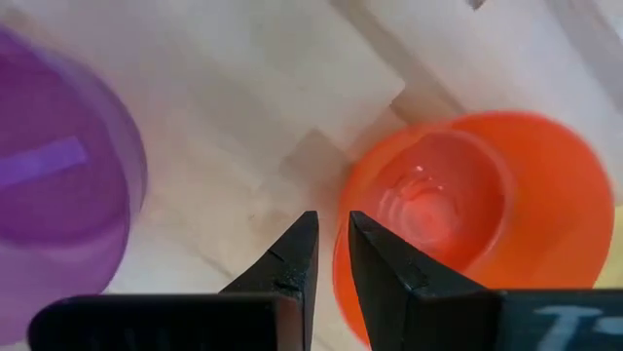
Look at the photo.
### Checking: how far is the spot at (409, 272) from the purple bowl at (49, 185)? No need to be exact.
16 centimeters

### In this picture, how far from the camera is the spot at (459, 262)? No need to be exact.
17 centimeters

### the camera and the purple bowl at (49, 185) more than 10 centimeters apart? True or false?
true

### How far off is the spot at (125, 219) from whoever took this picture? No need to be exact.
16 centimeters

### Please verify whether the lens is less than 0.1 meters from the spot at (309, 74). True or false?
false

